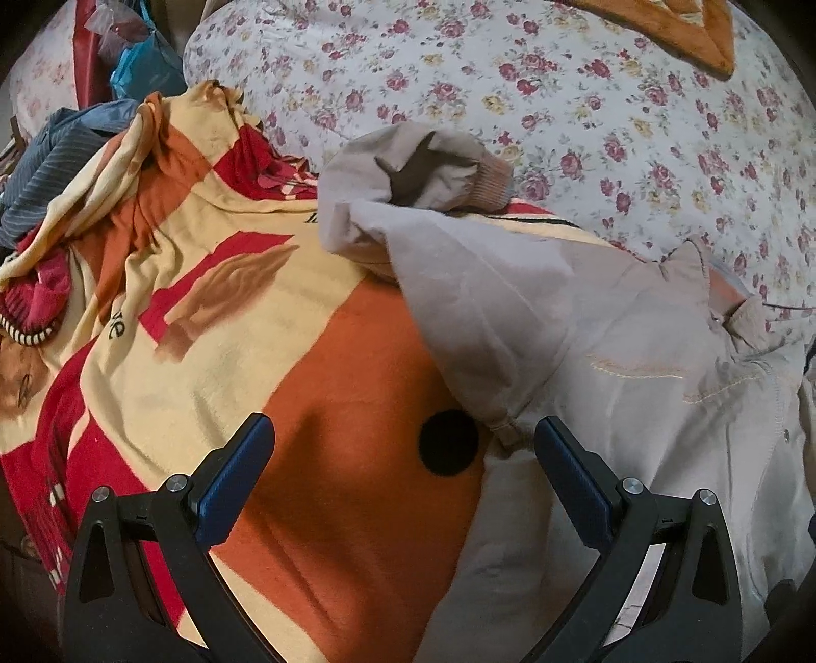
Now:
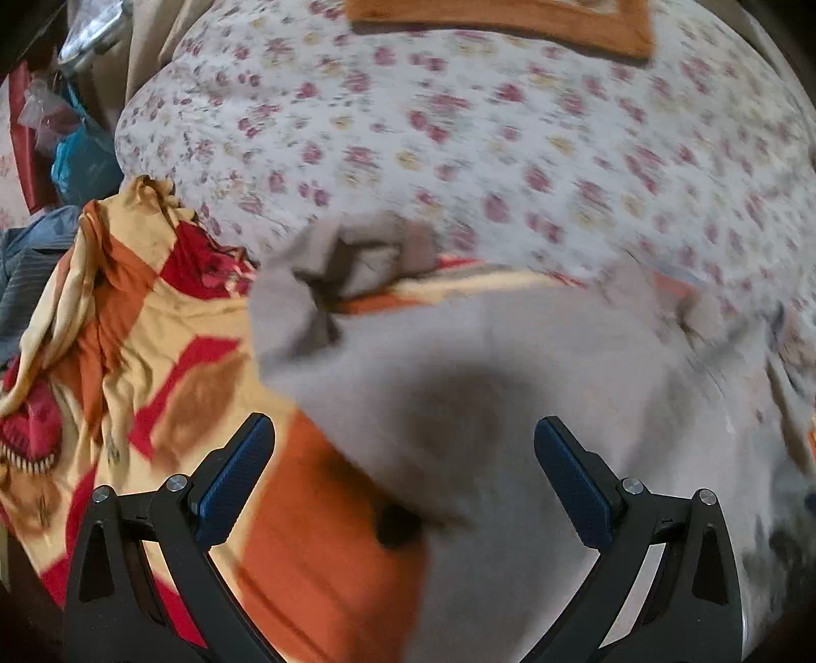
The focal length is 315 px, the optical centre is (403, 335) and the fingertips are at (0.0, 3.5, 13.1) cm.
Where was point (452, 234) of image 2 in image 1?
[526, 180]
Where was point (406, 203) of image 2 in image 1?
[486, 142]
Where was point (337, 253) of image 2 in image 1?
[417, 157]
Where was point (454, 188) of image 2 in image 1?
[535, 138]
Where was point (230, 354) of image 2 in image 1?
[275, 248]
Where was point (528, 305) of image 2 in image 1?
[594, 258]
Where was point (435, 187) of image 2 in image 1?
[517, 133]
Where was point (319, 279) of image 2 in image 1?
[393, 183]
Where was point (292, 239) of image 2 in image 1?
[378, 134]
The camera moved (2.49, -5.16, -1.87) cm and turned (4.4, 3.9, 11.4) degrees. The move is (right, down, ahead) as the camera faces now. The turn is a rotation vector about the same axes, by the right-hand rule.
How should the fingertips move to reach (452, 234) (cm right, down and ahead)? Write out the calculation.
Match in image 1: (526, 180)
Lens distortion: too large to triangulate
Depth ≈ 32.2 cm
Right of the camera ≈ 5.2 cm
Down from the camera ≈ -10.8 cm
Offset = (right, down, depth) - fingertips = (5.2, -10.8, 32.2) - (0.0, 3.5, 13.1) = (5.2, -14.3, 19.1) cm
Would the fingertips close on that exact spot? no
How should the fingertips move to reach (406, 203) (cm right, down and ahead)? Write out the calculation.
Match in image 1: (486, 142)
Lens distortion: too large to triangulate
Depth ≈ 32.0 cm
Right of the camera ≈ 0.3 cm
Down from the camera ≈ -14.3 cm
Offset = (right, down, depth) - fingertips = (0.3, -14.3, 32.0) - (0.0, 3.5, 13.1) = (0.3, -17.8, 18.9) cm
Would the fingertips close on that exact spot? no
